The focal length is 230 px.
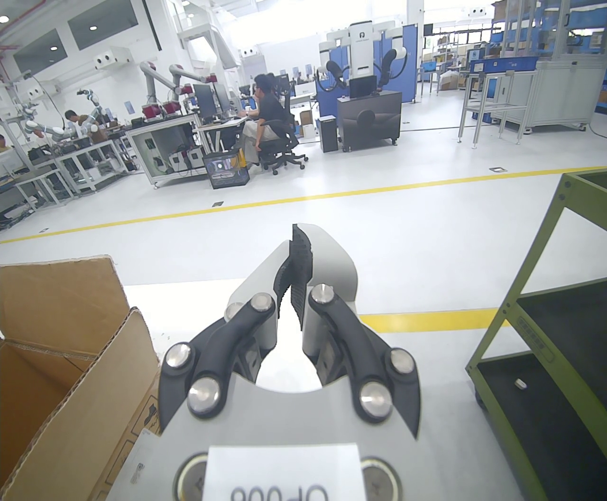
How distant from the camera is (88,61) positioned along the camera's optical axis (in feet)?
14.777

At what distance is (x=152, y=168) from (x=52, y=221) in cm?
167.9

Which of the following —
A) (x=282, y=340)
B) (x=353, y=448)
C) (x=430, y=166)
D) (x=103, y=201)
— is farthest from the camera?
(x=103, y=201)

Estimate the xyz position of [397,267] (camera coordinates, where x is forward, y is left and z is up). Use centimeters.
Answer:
(133.2, -59.7, -14.1)

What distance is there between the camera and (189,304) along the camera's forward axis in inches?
20.50

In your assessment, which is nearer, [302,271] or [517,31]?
[302,271]

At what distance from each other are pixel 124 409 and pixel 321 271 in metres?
0.219

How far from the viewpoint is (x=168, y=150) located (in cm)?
338.8

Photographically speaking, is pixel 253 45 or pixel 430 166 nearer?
pixel 430 166

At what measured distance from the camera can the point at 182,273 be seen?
65.01 inches

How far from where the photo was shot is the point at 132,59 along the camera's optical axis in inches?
181.02

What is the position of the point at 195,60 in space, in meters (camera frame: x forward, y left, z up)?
(4.902, 2.258, 4.152)

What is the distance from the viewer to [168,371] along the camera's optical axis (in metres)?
0.066

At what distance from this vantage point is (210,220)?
2276 millimetres

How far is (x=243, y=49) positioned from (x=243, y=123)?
11.894 ft

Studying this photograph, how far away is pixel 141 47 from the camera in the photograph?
14.827ft

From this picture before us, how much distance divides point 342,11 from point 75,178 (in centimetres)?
628.8

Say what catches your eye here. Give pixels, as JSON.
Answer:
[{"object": "green cart", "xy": [545, 355]}]
